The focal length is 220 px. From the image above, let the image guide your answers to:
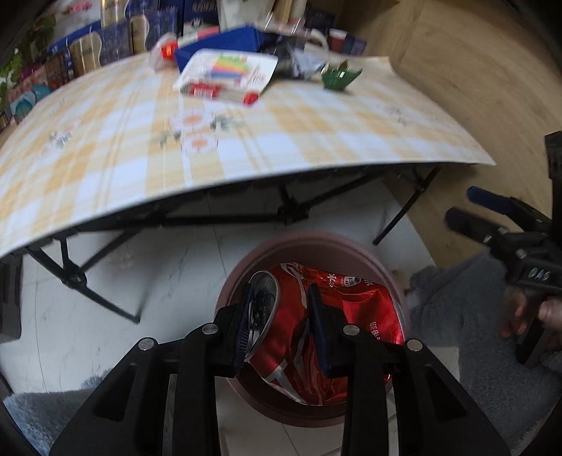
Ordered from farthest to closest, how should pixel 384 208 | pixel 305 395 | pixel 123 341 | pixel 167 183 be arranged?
1. pixel 384 208
2. pixel 123 341
3. pixel 167 183
4. pixel 305 395

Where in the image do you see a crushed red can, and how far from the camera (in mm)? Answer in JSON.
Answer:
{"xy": [289, 319], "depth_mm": 96}

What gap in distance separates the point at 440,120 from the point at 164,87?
53.8 cm

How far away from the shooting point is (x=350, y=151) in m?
0.161

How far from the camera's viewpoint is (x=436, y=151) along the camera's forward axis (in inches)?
8.56

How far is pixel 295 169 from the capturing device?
0.444 ft

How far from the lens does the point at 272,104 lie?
184 millimetres

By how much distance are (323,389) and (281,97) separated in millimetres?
247

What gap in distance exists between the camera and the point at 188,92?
17.4cm

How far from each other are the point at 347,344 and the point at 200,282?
0.567 metres

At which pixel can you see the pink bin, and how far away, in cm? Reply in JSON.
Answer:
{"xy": [316, 245], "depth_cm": 30.8}

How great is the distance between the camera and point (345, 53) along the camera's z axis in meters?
0.627

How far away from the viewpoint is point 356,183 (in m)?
0.370

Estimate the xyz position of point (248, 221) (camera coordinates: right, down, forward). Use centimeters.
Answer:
(-4.3, -1.6, 29.7)

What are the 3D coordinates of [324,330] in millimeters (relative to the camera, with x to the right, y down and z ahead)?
(18, 39, 78)

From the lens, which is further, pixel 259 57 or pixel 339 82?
pixel 339 82

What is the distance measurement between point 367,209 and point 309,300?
810 mm

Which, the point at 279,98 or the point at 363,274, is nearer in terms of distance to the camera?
the point at 279,98

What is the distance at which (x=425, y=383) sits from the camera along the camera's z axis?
42 mm
